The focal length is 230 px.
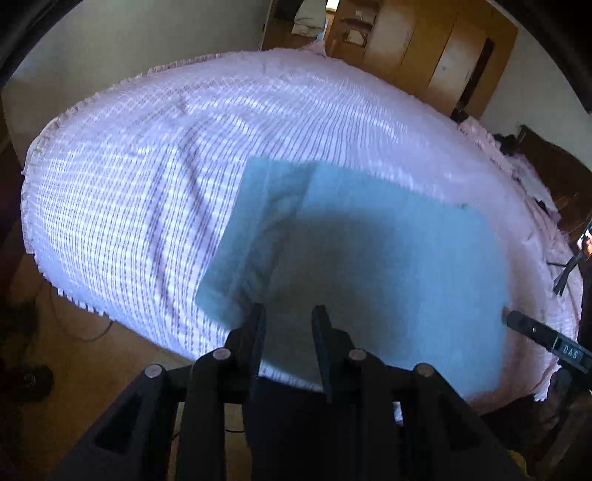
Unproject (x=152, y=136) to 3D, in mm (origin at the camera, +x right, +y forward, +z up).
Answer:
(-140, 184, 122)

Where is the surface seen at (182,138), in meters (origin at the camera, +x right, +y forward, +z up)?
(-0.100, 0.183, 0.110)

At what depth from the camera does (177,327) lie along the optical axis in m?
0.16

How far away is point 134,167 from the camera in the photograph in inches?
6.63

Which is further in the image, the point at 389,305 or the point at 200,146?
the point at 200,146

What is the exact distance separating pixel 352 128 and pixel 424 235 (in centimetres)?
20.2

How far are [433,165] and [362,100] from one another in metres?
0.23

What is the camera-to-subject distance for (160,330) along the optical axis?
0.583ft

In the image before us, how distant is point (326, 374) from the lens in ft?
0.25

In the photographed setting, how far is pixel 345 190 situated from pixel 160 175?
0.530 ft

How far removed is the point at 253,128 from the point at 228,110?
62mm

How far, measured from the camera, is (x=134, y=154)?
172mm

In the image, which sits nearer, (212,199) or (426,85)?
(212,199)

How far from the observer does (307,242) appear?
0.541ft

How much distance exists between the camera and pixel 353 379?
70 mm

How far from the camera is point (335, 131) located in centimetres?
26.7

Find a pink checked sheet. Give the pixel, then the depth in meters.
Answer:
(155, 178), 0.169 meters
